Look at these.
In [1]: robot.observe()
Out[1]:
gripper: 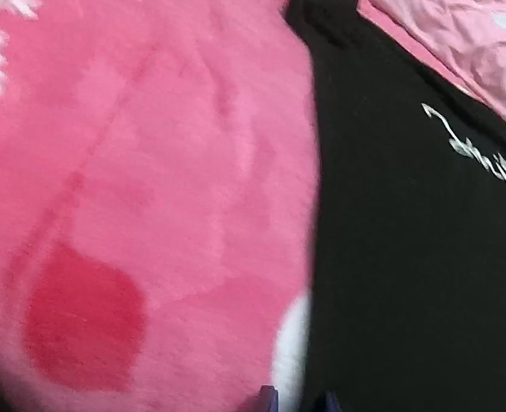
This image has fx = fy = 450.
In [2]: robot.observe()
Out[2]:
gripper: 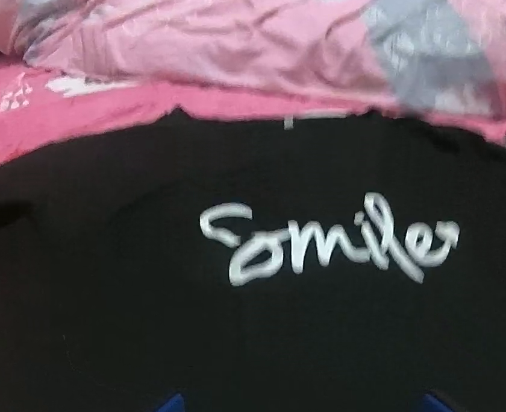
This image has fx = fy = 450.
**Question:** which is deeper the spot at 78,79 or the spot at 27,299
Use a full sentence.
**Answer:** Of the spot at 78,79 and the spot at 27,299, the more distant from the viewpoint is the spot at 78,79.

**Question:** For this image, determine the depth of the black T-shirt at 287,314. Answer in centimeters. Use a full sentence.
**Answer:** Seen from the camera, the black T-shirt at 287,314 lies at a depth of 22.0 centimetres.

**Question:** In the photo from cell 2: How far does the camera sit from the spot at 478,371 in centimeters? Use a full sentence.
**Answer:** Seen from the camera, the spot at 478,371 lies at a depth of 18.5 centimetres.

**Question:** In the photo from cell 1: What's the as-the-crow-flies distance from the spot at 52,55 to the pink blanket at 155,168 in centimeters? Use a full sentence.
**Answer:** The distance of the spot at 52,55 from the pink blanket at 155,168 is about 8.7 centimetres.

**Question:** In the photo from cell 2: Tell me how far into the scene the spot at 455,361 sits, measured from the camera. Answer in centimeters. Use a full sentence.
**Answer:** Along the camera's viewing axis, the spot at 455,361 is 19.2 centimetres out.

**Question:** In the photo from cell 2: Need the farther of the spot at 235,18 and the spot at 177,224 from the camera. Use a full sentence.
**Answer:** Measured from the camera, the farther of the spot at 235,18 and the spot at 177,224 is the spot at 235,18.

